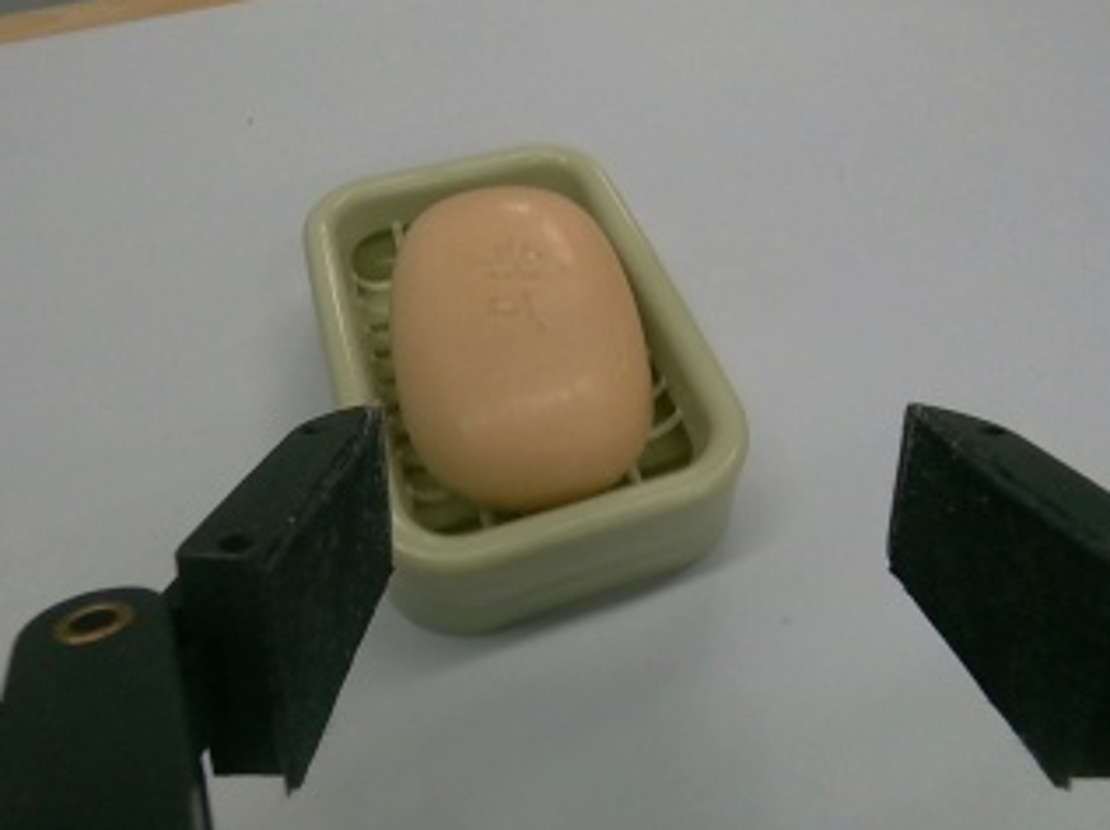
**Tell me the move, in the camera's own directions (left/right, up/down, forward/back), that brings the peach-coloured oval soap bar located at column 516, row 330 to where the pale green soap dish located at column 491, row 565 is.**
left 0.4cm, down 4.7cm, back 1.3cm

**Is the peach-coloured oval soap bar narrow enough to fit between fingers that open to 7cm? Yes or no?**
yes

